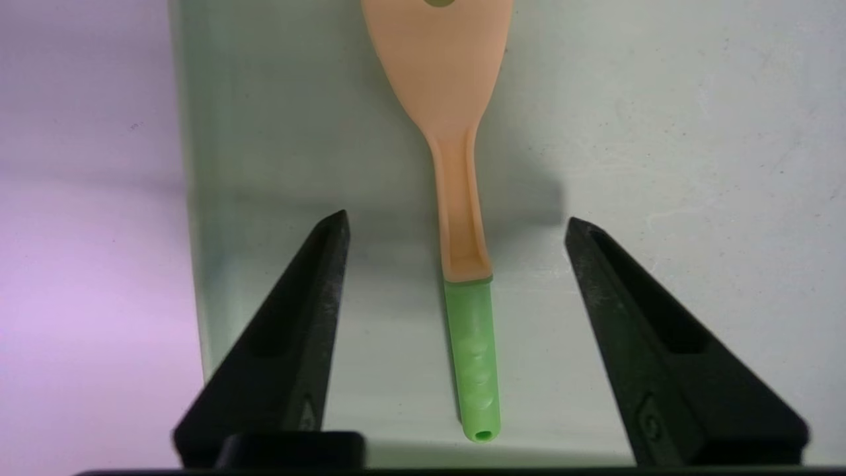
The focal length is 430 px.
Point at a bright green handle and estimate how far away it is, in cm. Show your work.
Location: (468, 295)
Endpoints: (453, 363), (495, 359)
Apparent size = sqrt((495 - 453)**2 + (363 - 359)**2) = 42 px
Actual size ~ 1.4 cm
Distance = focal length * actual size / apparent size = 430 * 1.4 / 42 = 14.3 cm
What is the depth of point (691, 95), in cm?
12.1
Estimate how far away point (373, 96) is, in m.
0.118
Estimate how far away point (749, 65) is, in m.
0.118
